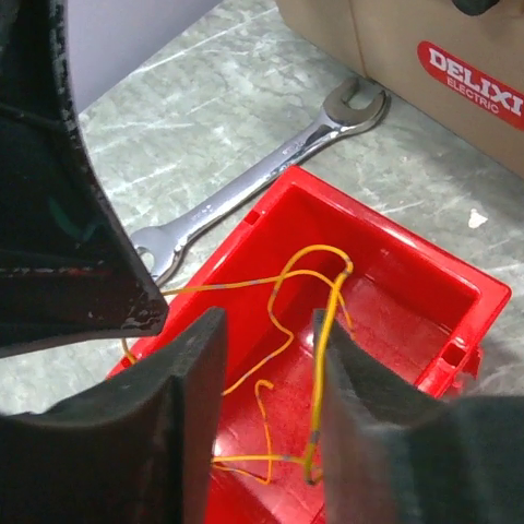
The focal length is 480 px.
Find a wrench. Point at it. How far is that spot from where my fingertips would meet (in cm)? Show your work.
Where the fingertips would meet: pixel (267, 319), depth ≈ 14.9 cm
Wrench: pixel (163, 240), depth ≈ 33.5 cm
Ahead = object depth - fingertip depth = 33.5 - 14.9 = 18.6 cm
Right of the fingertips ≈ -8.1 cm
Down from the fingertips ≈ -3.2 cm
Straight-line distance = sqrt(ahead^2 + right^2 + down^2) = sqrt(18.6^2 + (-8.1)^2 + (-3.2)^2) = 20.5 cm
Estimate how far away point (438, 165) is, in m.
0.302
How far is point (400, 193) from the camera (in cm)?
30.2
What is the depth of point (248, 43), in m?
0.408
